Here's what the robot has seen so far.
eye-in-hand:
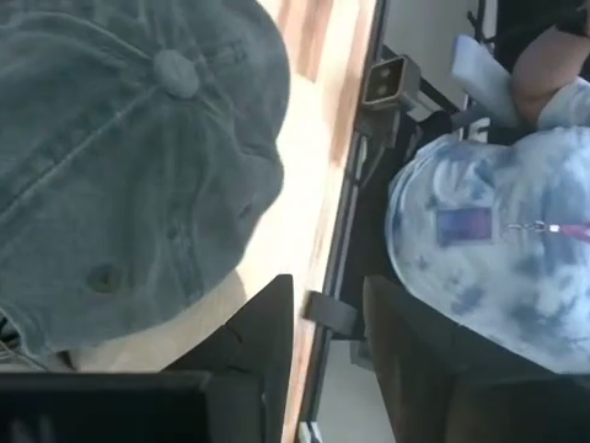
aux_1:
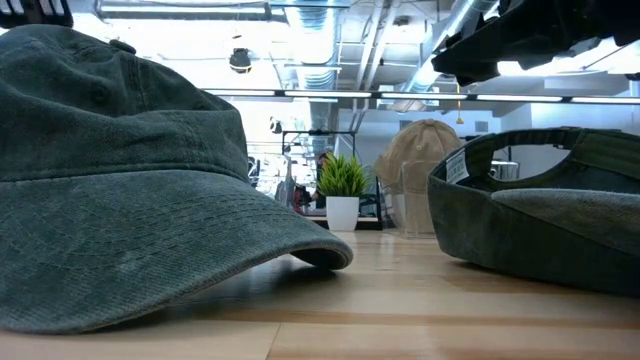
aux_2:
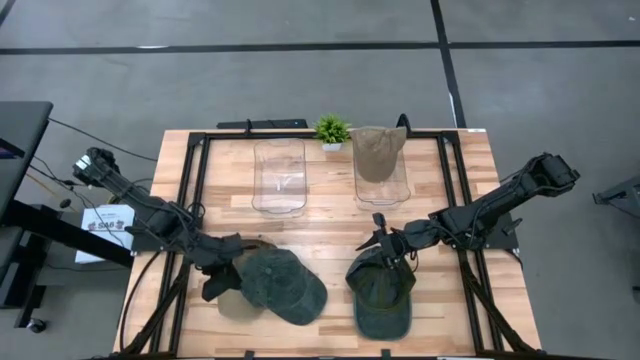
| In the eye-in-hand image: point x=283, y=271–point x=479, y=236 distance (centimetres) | 41.8 |
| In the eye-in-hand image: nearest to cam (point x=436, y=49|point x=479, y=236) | point x=479, y=236 |
